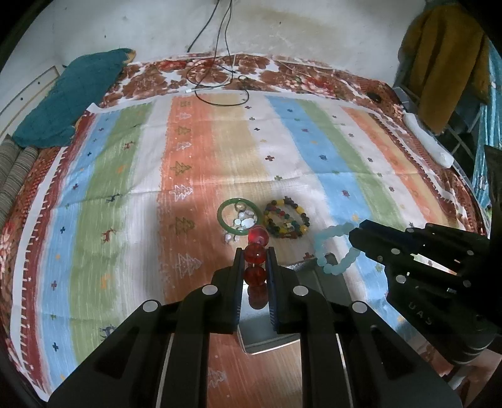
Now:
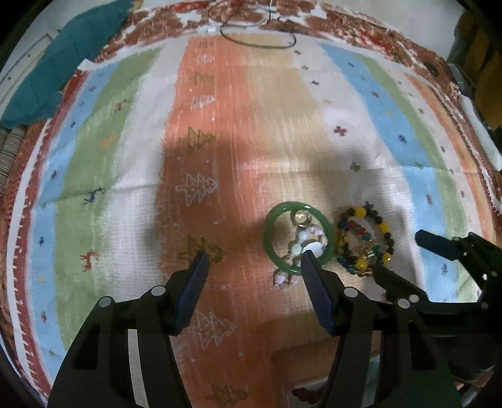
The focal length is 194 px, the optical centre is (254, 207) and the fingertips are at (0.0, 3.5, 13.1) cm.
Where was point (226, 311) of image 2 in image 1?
[195, 254]
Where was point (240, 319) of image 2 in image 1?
[204, 258]
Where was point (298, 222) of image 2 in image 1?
[239, 209]
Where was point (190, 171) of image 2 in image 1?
[177, 184]
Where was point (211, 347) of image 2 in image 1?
[186, 277]
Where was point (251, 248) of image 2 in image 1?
[211, 222]
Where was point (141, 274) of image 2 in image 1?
[145, 240]
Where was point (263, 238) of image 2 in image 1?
[218, 217]
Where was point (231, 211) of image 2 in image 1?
[200, 203]
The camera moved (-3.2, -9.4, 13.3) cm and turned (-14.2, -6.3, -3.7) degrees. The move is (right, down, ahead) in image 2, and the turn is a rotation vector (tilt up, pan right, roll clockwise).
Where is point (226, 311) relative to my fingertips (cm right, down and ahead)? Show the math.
Match in image 1: (195, 254)
Lens distortion: large, but it mostly cancels out here
Without the rotation = (195, 254) rotated by (14.2, 6.3, 3.7) degrees = (218, 201)
Disparity in y = 201 - 311 = -110 px
Pixels from centre = 201 - 207 = -6 px
Depth = (focal length * move down - pixels from centre * move ahead) / disparity = (194 * (-9.4) - (-6) * 13.3) / (-110) = (-1823.6 - (-79.8)) / (-110) = -1743.8 / (-110) = 15.9 cm
Right of the camera: about -2.6 cm
Down from the camera: about 9.7 cm
From the fingertips = (right, down, depth) - fingertips = (-2.6, 9.7, 15.9) - (0.0, 3.5, 13.1) = (-2.6, 6.2, 2.8) cm
Between the fingers? no
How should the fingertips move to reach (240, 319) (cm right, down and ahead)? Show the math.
Match in image 1: (204, 258)
Lens distortion: too large to triangulate
Estimated depth: about 15.0 cm
Right of the camera: about -1.2 cm
Down from the camera: about 10.0 cm
From the fingertips = (right, down, depth) - fingertips = (-1.2, 10.0, 15.0) - (0.0, 3.5, 13.1) = (-1.2, 6.5, 1.9) cm
Between the fingers? no
